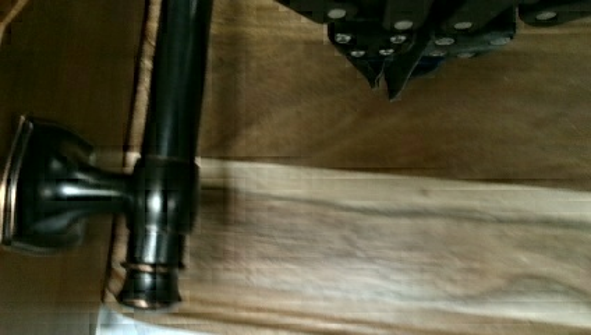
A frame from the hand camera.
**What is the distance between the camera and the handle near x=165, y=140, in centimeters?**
17.3 cm from the camera.

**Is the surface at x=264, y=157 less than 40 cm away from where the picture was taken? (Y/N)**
Y

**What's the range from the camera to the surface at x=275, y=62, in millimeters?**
I'd say 248 mm.

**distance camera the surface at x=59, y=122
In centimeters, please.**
18.5 cm from the camera.

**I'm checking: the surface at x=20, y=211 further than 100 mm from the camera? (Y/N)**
Y

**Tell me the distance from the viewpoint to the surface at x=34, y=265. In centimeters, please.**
I'd estimate 17.4 cm.

